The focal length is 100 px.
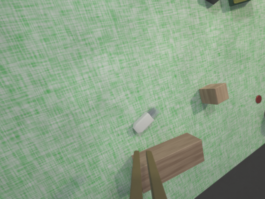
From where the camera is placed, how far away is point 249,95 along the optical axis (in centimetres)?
22.6

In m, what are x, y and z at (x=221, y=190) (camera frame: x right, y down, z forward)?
(0.263, 0.269, 0.290)

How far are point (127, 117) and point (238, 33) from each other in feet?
0.93

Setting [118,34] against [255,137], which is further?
[255,137]

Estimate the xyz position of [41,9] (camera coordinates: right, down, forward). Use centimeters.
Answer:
(-10.3, -10.3, 11.2)

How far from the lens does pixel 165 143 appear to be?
165 mm

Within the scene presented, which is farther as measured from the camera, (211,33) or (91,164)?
(211,33)

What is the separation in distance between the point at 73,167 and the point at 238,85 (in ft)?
1.12

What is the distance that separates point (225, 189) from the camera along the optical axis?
0.958ft

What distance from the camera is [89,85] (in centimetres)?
13.1

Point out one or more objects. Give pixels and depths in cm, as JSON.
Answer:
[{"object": "plug", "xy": [145, 120], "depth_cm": 14.4}, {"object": "block", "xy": [172, 158], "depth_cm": 14.0}, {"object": "cube", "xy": [214, 93], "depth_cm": 16.0}, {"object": "coin", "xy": [258, 99], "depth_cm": 23.3}]

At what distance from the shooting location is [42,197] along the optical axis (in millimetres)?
125

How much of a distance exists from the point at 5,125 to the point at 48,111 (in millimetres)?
43

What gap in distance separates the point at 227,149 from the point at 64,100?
1.080 ft

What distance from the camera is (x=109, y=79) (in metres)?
0.14

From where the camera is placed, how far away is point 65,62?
0.399ft

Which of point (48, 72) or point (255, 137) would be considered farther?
point (255, 137)

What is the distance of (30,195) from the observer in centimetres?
12.1
